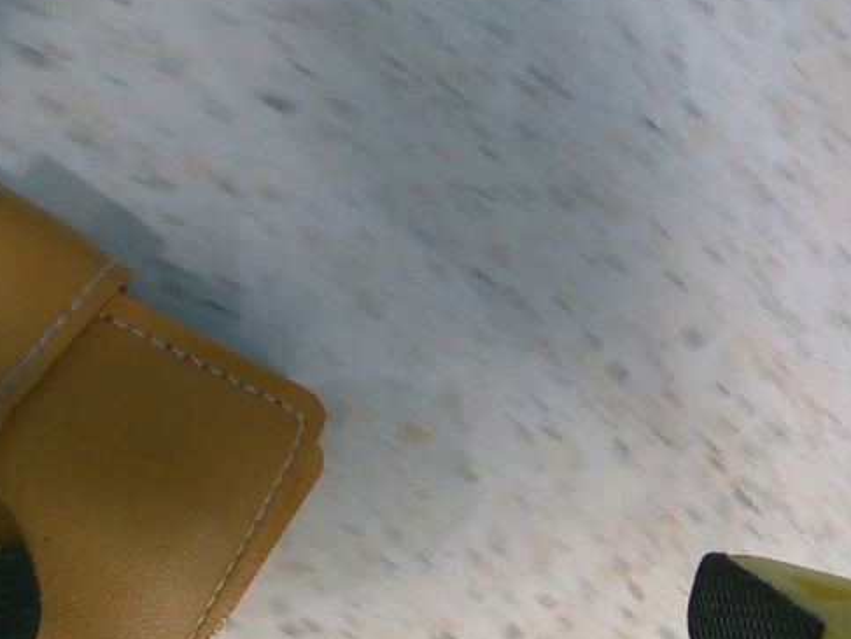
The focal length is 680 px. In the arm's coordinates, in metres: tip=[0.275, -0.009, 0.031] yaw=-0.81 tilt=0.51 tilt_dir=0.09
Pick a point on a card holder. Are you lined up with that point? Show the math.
Card holder: at (105, 443)
Where the gripper would land: (316, 528)
Error right in the picture ≈ -0.034 m
Error up in the picture ≈ 0.020 m
Picture right, in the arm's axes = (cos(yaw), sin(yaw)) = (cos(-0.81), sin(-0.81)) = (0.689, -0.724)
Picture up, in the arm's axes = (-sin(yaw), cos(yaw)) = (0.724, 0.689)
Move = error right * picture right + error up * picture up = -0.034 * (0.689, -0.724) + 0.020 * (0.724, 0.689) = (-0.009, 0.038) m
New position = tip + move = (0.275, -0.009) + (-0.009, 0.038) = (0.266, 0.029) m
Distance to move = sqrt((-0.009)^2 + 0.038^2) = 0.039 m
Lined up (within 0.02 m)? 0.039 >= 0.02, so no
